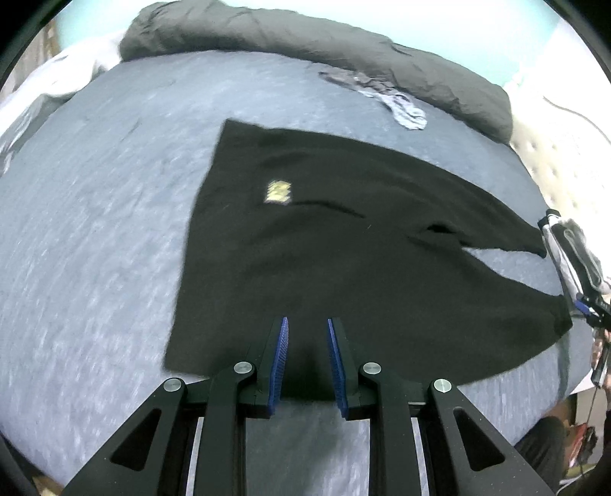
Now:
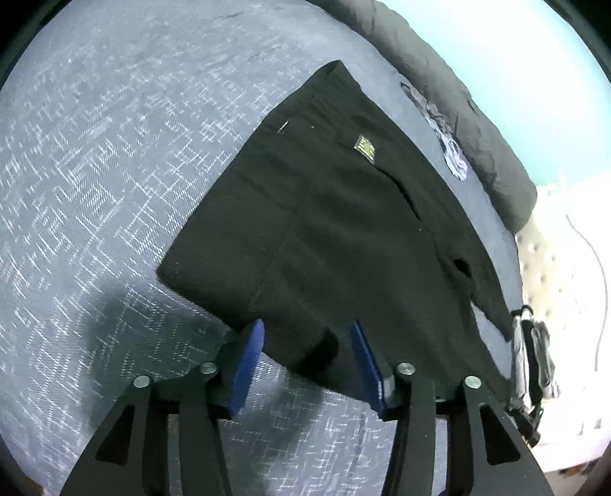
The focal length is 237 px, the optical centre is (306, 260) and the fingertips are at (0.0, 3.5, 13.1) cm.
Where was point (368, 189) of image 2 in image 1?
[294, 230]
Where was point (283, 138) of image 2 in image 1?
[204, 237]
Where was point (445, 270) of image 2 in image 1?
[420, 244]
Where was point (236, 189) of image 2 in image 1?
[191, 305]
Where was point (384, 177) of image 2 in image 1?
[307, 208]
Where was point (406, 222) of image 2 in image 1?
[349, 232]
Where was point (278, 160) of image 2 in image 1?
[207, 262]
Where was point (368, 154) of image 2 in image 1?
[282, 197]
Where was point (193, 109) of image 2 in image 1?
[139, 252]
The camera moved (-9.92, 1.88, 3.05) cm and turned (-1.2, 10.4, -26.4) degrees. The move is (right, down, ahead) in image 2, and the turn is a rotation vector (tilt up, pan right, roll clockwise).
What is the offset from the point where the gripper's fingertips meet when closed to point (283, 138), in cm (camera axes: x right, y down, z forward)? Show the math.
In image 1: (204, 237)
Lens distortion: noticeable, but triangulation still works here
Without the rotation = (204, 237) rotated by (1.2, -10.4, 26.4) degrees = (174, 172)
Shift in x = 174 - 283 = -109 px
Pixels from centre = 174 - 306 = -132 px
Depth = (focal length * move right - pixels from centre * move ahead) / shift = (237 * (-9.92) - (-132) * 3.05) / (-109) = (-2351.04 - (-402.6)) / (-109) = -1948.44 / (-109) = 17.9 cm
Right of the camera: about -1.9 cm
Down from the camera: about -10.3 cm
From the fingertips = (right, down, depth) - fingertips = (-1.9, -10.3, 17.9) - (0.0, 3.5, 13.1) = (-1.9, -13.8, 4.8) cm
Between the fingers? no
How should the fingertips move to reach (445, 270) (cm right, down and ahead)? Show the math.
In image 1: (420, 244)
Lens distortion: too large to triangulate
Estimated depth: about 29.2 cm
Right of the camera: about 19.5 cm
Down from the camera: about 1.4 cm
From the fingertips = (right, down, depth) - fingertips = (19.5, 1.4, 29.2) - (0.0, 3.5, 13.1) = (19.5, -2.1, 16.1) cm
Between the fingers? no
